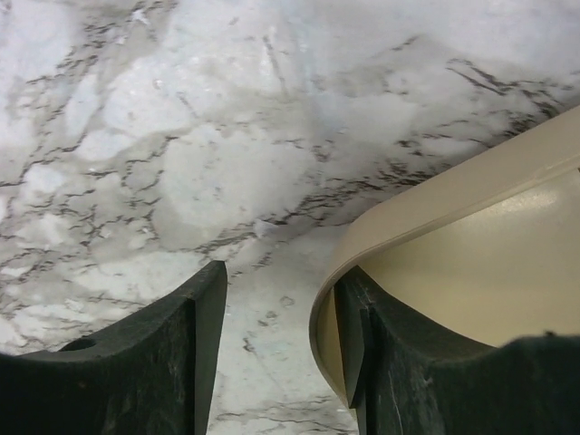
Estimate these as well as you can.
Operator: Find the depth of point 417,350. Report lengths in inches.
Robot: 2.6 inches
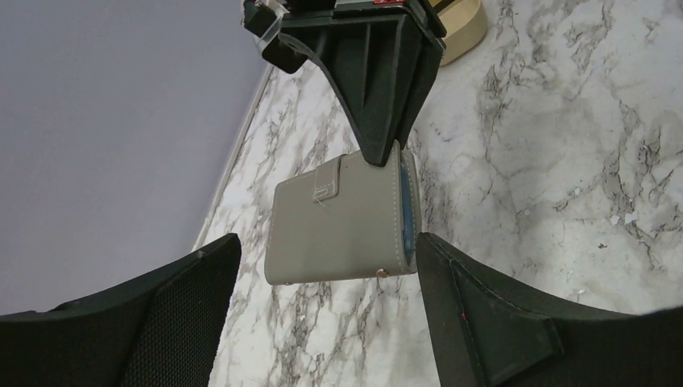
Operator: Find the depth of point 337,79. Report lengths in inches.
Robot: 8.7 inches
